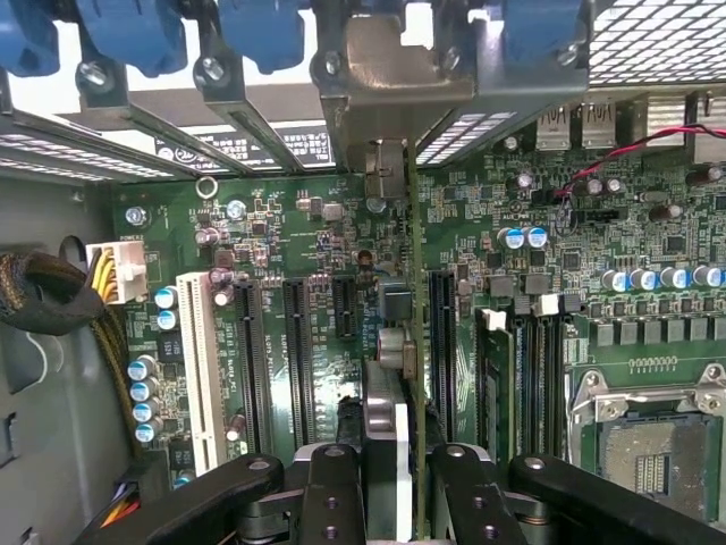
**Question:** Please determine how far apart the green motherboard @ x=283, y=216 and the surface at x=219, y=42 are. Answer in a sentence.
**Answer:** The segment joining the green motherboard @ x=283, y=216 and the surface at x=219, y=42 has a length of 11.4 cm.

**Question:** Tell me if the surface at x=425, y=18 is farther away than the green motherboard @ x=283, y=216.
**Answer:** Nope

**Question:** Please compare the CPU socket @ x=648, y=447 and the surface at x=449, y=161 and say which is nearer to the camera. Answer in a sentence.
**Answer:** Of the two, the CPU socket @ x=648, y=447 and the surface at x=449, y=161, the one nearest the camera is the surface at x=449, y=161.

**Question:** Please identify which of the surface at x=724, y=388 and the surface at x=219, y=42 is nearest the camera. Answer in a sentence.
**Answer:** Of the surface at x=724, y=388 and the surface at x=219, y=42, the camera is closer to the surface at x=219, y=42.

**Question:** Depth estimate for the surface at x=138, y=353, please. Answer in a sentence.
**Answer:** The distance between the lens and the surface at x=138, y=353 is 19.1 cm.

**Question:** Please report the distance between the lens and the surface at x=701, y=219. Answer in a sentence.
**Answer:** The surface at x=701, y=219 lies at roughly 19.2 cm from the camera.

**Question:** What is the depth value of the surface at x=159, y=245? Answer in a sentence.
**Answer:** Measured from the camera, the surface at x=159, y=245 is 18.6 cm away.

